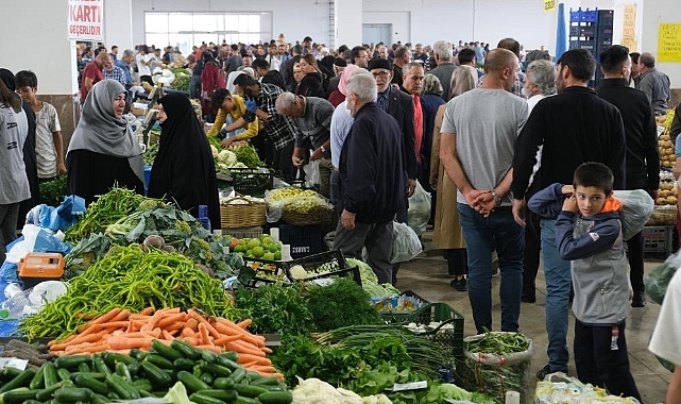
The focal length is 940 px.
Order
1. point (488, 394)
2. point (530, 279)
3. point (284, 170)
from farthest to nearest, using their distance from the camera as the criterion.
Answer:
point (284, 170)
point (530, 279)
point (488, 394)

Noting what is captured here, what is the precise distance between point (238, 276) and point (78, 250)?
0.90 meters

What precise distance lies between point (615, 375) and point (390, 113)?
337cm

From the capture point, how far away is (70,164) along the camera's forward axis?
23.7ft

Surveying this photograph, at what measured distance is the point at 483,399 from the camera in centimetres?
421

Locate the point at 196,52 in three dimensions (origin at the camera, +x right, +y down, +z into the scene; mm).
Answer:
(-4338, -4482, 28219)

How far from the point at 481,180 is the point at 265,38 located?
35.7 metres

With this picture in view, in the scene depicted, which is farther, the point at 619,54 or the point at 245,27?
the point at 245,27

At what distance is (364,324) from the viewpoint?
4.78 meters

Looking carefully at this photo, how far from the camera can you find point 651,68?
11.0 m

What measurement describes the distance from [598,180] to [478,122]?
1.06 meters

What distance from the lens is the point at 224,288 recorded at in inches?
183

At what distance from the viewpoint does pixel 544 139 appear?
18.1ft

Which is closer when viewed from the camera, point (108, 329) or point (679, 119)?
point (108, 329)

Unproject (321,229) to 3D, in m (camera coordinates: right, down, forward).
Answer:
(-0.17, 0.24, 8.41)

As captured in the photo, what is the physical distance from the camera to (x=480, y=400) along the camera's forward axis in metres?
4.17

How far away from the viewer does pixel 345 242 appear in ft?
21.3

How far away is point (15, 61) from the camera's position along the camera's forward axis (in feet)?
32.8

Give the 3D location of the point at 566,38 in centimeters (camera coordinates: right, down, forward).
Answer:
(327, -236, 1359)

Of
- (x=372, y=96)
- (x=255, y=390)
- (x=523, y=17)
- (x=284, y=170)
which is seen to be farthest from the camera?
(x=523, y=17)

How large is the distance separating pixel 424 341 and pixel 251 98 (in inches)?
243

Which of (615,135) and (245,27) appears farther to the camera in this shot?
(245,27)

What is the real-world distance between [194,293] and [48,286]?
1.00 m
